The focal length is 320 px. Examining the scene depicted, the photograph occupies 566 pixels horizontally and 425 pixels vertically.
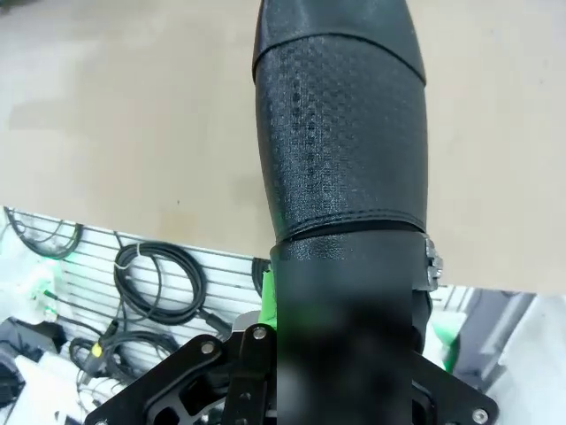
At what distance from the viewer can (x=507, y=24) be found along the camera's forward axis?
0.743ft

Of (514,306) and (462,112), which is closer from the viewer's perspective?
(462,112)

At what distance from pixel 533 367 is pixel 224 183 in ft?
5.809

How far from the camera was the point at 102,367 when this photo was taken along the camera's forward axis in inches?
24.92

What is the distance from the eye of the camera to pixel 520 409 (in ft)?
3.840

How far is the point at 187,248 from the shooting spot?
52.5 centimetres

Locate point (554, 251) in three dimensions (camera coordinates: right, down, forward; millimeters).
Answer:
(361, 42, 318)

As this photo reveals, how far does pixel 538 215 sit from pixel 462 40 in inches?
8.80

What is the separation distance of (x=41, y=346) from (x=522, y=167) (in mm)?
1026

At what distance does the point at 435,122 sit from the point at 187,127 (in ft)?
0.804

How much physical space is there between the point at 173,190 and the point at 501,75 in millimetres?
369

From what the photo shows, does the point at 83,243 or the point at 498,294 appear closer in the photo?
the point at 83,243

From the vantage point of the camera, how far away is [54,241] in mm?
539

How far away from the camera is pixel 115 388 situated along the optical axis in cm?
69.4

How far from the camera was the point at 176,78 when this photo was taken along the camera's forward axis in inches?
11.16

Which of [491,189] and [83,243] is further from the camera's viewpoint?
[83,243]

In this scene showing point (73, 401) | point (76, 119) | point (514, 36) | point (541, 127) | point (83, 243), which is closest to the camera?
point (514, 36)

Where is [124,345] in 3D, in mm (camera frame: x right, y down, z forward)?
(-356, 279, 620)

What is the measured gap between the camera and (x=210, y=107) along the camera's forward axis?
0.962 ft

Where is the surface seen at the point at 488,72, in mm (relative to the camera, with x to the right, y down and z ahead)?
(205, -149, 251)

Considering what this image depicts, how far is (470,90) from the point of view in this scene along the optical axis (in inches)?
10.30

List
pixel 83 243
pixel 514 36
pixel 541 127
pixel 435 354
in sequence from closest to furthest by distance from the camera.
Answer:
pixel 514 36 → pixel 541 127 → pixel 435 354 → pixel 83 243

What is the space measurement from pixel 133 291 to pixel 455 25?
0.651m
